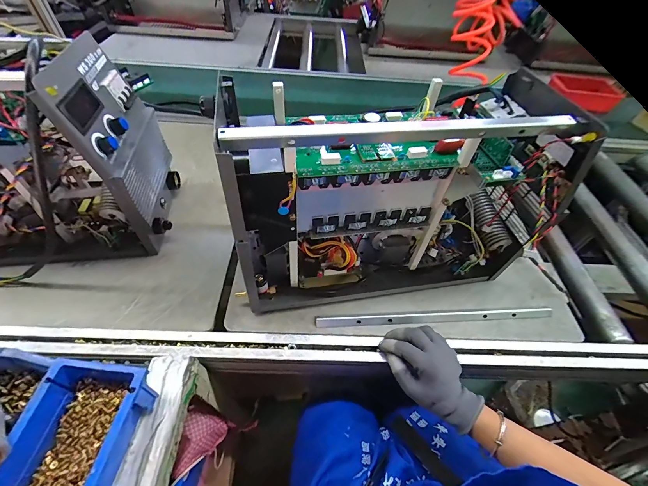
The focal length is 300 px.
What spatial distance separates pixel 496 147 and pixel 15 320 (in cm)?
74.9

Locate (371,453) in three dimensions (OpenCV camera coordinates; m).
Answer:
(0.075, 0.329, 0.470)

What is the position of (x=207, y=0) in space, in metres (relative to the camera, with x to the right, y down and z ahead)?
(-0.460, -0.959, 1.192)

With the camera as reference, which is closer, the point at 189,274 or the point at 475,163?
the point at 475,163

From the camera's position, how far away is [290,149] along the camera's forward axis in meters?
0.317

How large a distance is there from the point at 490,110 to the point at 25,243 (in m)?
0.825

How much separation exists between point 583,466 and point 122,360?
0.598 m

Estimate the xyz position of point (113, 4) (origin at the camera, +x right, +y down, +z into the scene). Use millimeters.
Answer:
(-897, -1017, 1284)

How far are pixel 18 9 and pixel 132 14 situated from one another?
39.1 centimetres

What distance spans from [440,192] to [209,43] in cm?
123.0

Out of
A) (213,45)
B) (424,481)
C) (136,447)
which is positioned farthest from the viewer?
(213,45)

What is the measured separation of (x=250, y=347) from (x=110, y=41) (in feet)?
4.237

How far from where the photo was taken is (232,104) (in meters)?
0.406

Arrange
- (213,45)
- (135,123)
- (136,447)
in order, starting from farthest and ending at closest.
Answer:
(213,45)
(135,123)
(136,447)

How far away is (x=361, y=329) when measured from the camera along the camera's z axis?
1.609 feet

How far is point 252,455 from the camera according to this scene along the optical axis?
2.966 feet

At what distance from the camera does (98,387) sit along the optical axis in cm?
36.8

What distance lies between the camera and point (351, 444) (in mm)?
471

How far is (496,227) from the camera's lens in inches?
19.64

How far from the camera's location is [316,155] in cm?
35.9

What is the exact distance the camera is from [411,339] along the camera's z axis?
0.444 m

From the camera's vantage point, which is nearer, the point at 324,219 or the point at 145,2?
the point at 324,219
